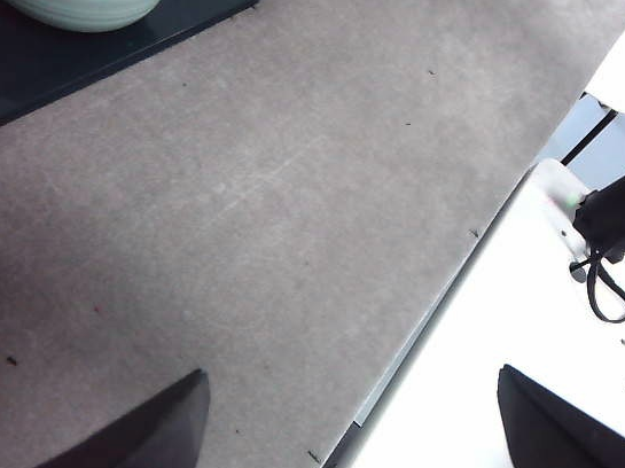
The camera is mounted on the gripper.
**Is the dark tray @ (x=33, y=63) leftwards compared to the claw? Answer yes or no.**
Yes.

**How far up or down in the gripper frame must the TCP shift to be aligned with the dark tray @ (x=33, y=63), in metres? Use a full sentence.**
On the wrist cam picture, the dark tray @ (x=33, y=63) is away from where the fingers aim, vertically, by 0.070 meters up.

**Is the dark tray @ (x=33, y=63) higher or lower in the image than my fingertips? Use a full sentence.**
In the image, the dark tray @ (x=33, y=63) appears higher than the fingertips.

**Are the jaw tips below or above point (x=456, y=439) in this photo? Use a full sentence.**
The jaw tips appear above point (x=456, y=439) in the photo.

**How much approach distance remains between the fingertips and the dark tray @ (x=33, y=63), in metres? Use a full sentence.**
Depth-wise, along the approach, the dark tray @ (x=33, y=63) lies in front of the fingers by 0.215 meters.

